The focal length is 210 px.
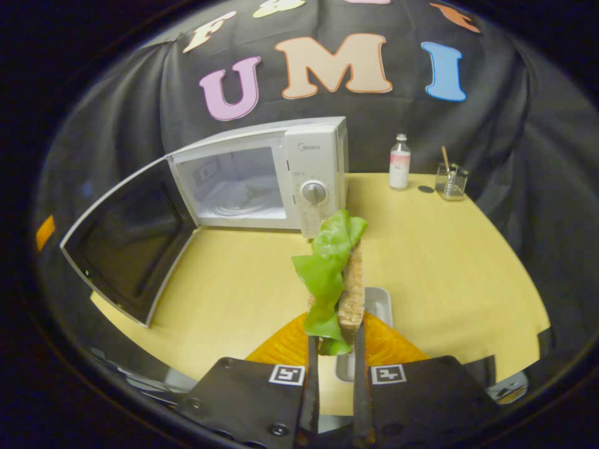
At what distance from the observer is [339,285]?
110mm

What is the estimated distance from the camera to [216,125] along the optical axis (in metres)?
0.669

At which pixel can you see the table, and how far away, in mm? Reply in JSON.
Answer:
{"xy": [447, 262], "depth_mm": 300}

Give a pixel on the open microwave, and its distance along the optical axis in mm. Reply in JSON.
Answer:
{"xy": [259, 178], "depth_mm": 657}

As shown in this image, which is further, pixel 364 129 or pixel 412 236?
pixel 364 129

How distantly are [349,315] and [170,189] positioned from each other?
51.3cm

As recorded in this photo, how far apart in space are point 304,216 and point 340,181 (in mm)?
105

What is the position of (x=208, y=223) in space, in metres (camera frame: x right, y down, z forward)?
(-0.260, -0.004, 0.524)

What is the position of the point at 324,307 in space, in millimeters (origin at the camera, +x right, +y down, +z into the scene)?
(12, 53, 104)

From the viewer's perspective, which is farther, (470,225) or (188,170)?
(188,170)

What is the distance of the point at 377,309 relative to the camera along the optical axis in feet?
0.804

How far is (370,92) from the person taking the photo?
47.2cm

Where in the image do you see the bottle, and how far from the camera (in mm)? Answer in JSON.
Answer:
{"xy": [399, 163], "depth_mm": 496}

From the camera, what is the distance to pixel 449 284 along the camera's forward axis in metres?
0.259

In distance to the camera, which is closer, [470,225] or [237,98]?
[470,225]

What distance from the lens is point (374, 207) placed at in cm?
49.6

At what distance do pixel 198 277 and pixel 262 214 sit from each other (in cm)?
22.6

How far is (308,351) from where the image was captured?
0.269 ft

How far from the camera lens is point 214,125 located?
26.46 inches

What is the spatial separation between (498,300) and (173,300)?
2.108ft
